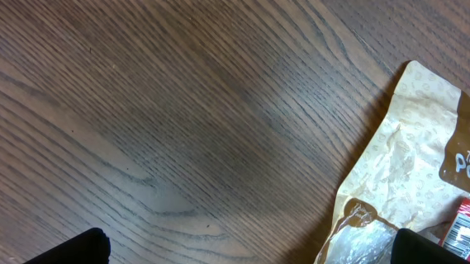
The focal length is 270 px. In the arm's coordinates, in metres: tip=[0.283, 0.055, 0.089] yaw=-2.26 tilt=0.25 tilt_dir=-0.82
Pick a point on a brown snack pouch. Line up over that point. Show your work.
Brown snack pouch: at (433, 161)
Where the gripper would land: (241, 166)
Gap right in the image ~ 0.140 m
Gap up in the image ~ 0.005 m
Image right, in the arm's axes = (cos(yaw), sin(yaw)) = (cos(-2.26), sin(-2.26)) = (-0.636, -0.772)
Image up, in the arm's axes = (-sin(yaw), cos(yaw)) = (0.772, -0.636)
Move = gap right * image right + gap up * image up = 0.140 * (-0.636, -0.772) + 0.005 * (0.772, -0.636) = (-0.085, -0.111) m
New position = tip + move = (0.283, 0.055) + (-0.085, -0.111) = (0.198, -0.056) m
Length of the move = sqrt((-0.085)**2 + (-0.111)**2) = 0.140 m
Lined up already (within 0.02 m)? 0.140 >= 0.02, so no
